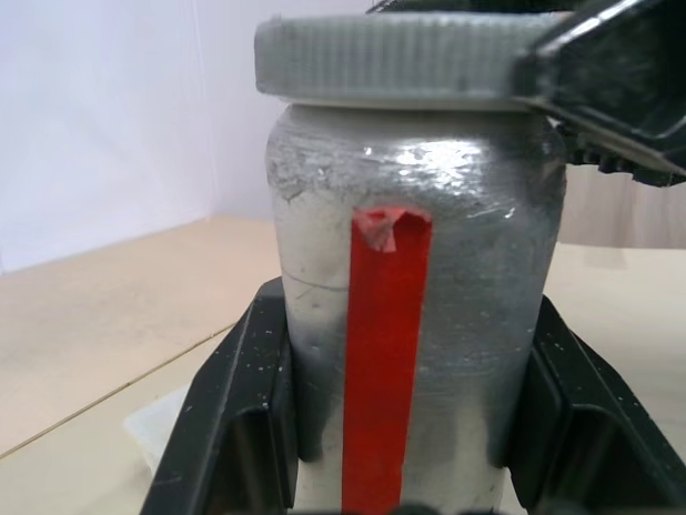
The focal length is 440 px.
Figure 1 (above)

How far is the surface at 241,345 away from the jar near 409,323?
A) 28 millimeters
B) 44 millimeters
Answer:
A)
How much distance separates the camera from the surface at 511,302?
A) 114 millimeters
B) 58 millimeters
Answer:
B)
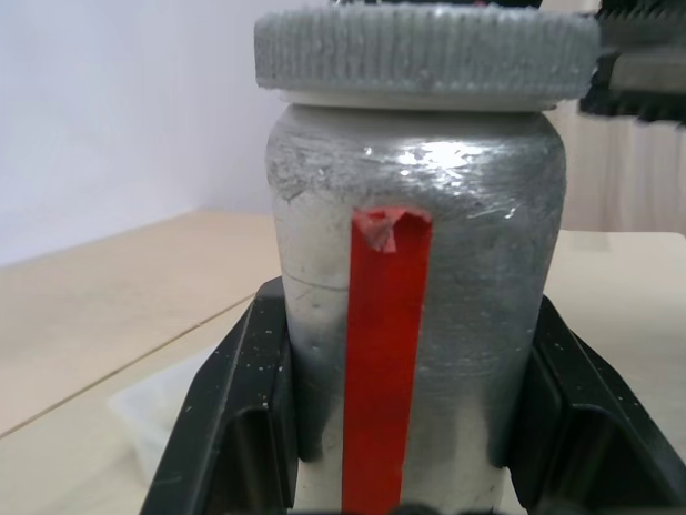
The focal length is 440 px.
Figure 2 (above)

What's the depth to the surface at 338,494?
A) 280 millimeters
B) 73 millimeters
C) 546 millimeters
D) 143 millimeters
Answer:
B)
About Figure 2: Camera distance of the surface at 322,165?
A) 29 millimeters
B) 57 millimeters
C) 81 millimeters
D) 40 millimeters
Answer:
B)
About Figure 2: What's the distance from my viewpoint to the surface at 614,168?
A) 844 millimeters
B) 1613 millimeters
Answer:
A)
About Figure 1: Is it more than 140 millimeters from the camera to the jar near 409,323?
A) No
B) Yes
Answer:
A)
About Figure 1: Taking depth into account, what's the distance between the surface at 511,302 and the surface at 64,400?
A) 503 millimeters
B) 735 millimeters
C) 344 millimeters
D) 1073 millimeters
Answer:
C)
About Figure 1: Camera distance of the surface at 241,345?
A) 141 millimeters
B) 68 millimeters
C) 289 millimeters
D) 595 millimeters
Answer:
B)
